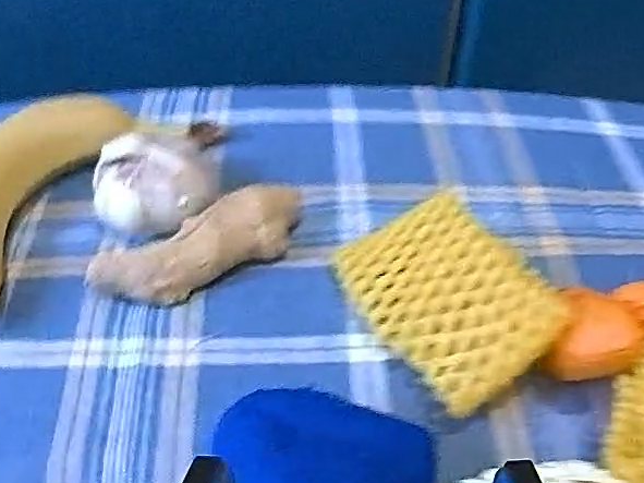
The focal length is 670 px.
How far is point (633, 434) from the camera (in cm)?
19.4
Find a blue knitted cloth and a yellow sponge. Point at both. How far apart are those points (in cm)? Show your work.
Blue knitted cloth: pixel (332, 482), depth ≈ 17.5 cm
Yellow sponge: pixel (453, 300), depth ≈ 23.2 cm
Offset in the image plane ≈ 6.2 cm
Depth offset = 23.2 − 17.5 = 5.7 cm
Distance = √(offset in the image plane² + depth offset²) = √(6.2² + 5.7²) = 8.4 cm
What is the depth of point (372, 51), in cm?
51.6
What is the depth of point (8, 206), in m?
0.269
